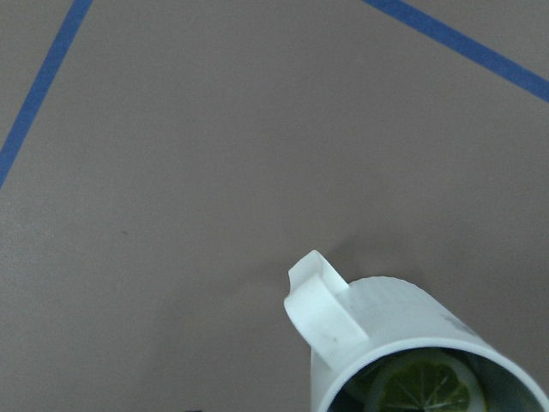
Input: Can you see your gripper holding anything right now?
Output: No, nothing can be seen held in the gripper.
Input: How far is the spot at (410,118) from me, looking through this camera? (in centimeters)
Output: 21.7 centimetres.
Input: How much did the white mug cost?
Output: Can't tell from the photo.
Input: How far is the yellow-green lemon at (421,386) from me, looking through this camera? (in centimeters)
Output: 17.7 centimetres.
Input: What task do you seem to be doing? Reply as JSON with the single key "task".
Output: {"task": "putting a cut citrus fruit into a white mug or taking it out"}
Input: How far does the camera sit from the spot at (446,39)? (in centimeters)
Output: 21.4 centimetres.
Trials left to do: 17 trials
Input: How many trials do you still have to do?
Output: 17 trials
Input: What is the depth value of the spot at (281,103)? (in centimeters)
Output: 22.1 centimetres.
